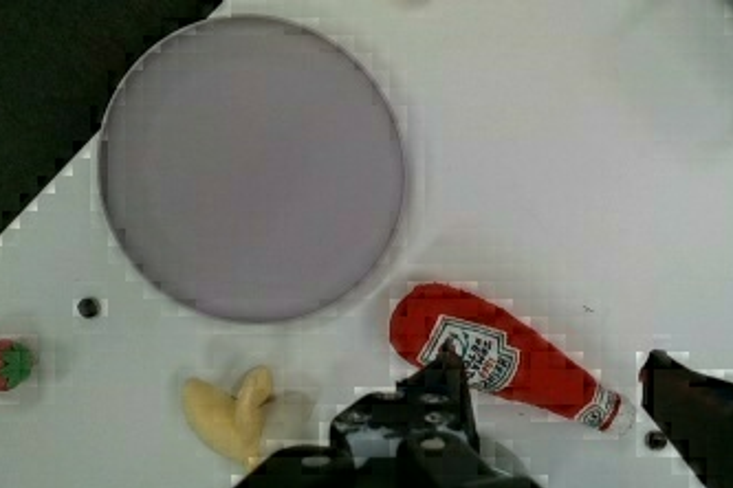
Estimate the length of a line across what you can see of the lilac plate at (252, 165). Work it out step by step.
Physical size: about 23.5 cm
Opposite edges: (100, 169), (403, 169)
Size in pixels = 403 - 100 = 303 px
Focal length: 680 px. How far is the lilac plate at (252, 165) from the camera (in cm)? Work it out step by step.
Distance = focal length * physical size / size in pixels = 680 * 23.5 / 303 = 52.7 cm
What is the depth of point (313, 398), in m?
0.552
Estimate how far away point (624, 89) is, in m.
0.561
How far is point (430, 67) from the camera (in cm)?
56.2
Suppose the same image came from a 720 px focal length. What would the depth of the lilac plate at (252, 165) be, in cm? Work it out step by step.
Distance = focal length * physical size / size in pixels = 720 * 23.5 / 303 = 55.8 cm
